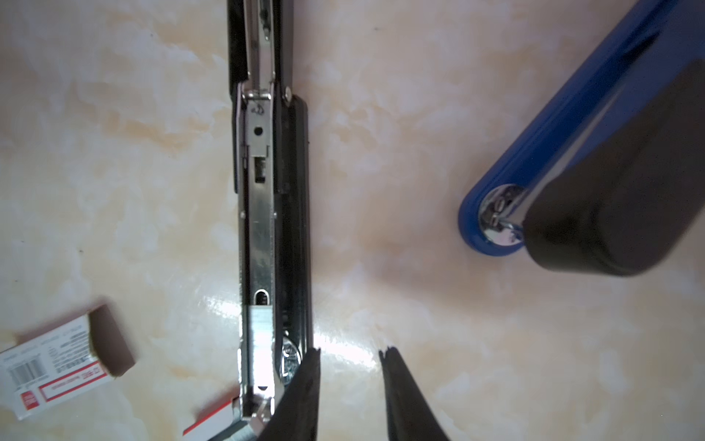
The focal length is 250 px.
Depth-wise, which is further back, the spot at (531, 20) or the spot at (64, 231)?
the spot at (64, 231)

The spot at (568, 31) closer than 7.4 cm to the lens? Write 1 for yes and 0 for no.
0

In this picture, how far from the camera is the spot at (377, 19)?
12.5 cm

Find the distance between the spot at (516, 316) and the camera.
13.7 cm

